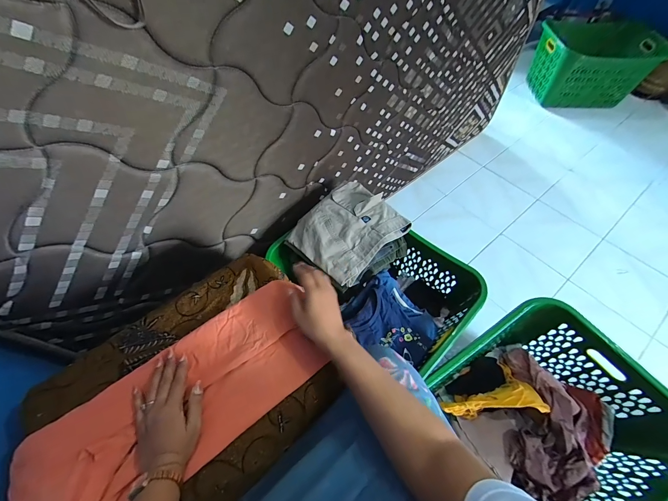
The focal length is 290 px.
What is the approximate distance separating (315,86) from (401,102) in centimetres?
38.9

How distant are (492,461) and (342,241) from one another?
70.8cm

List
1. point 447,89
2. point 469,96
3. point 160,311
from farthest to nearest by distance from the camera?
point 469,96, point 447,89, point 160,311

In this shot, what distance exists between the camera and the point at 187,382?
467mm

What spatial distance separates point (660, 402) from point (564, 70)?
67.03 inches

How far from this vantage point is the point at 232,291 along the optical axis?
1.866 ft

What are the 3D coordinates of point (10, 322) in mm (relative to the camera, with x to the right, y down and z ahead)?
(-644, 144, 582)

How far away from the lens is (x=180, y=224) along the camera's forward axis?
2.348ft

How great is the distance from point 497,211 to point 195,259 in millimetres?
1270

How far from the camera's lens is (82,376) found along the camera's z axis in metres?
0.483

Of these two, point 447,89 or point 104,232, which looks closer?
point 104,232

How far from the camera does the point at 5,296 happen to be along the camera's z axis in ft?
1.784

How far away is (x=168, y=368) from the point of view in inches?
18.85

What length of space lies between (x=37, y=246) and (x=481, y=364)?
1.136 m

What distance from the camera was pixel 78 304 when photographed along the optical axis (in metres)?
0.653

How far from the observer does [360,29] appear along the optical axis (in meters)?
0.701

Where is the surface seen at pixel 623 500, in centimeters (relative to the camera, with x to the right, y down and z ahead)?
(64.1, 55.3, 64.6)

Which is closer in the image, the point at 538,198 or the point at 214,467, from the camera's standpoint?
the point at 214,467

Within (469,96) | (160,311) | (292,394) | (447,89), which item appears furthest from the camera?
(469,96)

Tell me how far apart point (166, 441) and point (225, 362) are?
12.6cm

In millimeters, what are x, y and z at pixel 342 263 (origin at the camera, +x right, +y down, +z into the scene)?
(25, 37, 810)

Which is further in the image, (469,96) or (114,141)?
(469,96)

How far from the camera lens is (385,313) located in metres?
0.791
